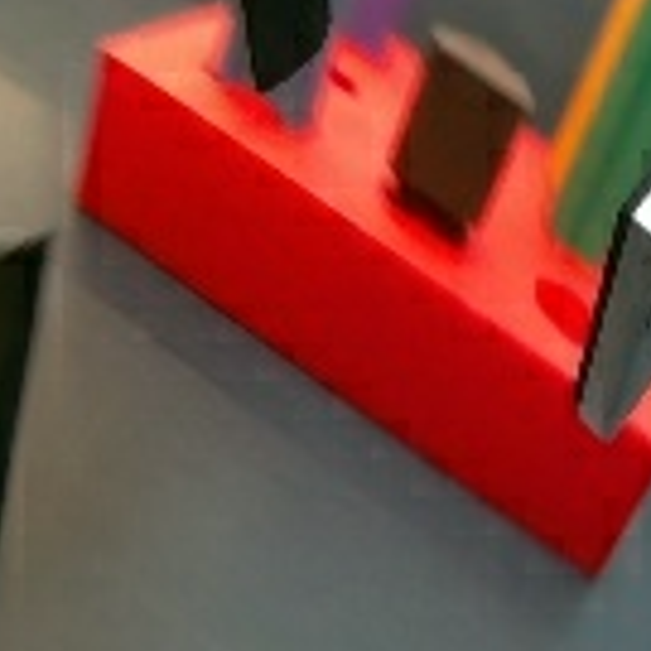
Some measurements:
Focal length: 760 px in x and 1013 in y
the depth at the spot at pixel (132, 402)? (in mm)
I'd say 241 millimetres.
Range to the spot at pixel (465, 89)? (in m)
Looks like 0.268 metres.
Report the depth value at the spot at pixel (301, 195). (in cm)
26.9 centimetres from the camera.
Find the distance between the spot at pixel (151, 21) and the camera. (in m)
Close to 0.462 metres.
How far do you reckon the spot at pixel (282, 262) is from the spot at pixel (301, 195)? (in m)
I'd say 0.021 metres.
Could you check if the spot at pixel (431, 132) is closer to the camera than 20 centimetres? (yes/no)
no
